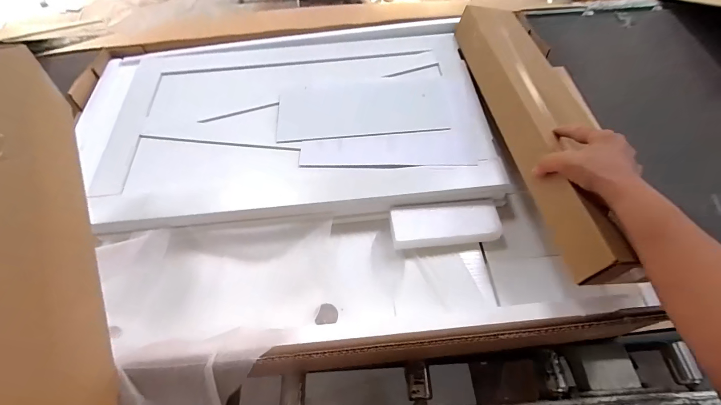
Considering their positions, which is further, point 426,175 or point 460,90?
point 460,90

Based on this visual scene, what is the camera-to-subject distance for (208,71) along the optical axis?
2.229ft

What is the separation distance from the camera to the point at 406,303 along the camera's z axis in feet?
1.610

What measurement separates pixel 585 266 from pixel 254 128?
525mm

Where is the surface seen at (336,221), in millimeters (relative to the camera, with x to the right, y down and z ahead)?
(-38, 30, 538)

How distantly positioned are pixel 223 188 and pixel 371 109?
0.290 metres

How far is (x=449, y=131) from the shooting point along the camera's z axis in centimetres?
57.4

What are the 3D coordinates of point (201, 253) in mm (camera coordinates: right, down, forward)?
(-249, 81, 538)

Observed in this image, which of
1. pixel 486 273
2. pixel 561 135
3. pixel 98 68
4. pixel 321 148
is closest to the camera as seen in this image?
pixel 561 135

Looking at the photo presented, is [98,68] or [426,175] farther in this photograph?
[98,68]

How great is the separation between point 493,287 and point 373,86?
41.6cm

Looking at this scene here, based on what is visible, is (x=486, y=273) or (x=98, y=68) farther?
(x=98, y=68)

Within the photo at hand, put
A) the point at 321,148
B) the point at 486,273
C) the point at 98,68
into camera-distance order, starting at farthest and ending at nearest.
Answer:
the point at 98,68, the point at 321,148, the point at 486,273

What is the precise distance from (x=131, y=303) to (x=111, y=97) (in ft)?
1.339

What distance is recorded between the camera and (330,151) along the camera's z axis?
1.860 ft

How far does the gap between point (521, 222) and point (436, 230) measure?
0.484 feet

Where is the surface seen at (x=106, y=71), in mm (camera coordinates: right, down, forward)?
(-511, -263, 693)

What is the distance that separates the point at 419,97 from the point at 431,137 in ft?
0.323

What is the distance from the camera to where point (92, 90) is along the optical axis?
668 mm

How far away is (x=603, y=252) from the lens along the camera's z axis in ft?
1.173

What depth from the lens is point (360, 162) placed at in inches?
21.98

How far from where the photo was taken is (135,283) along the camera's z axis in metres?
0.503

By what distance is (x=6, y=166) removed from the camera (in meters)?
0.311
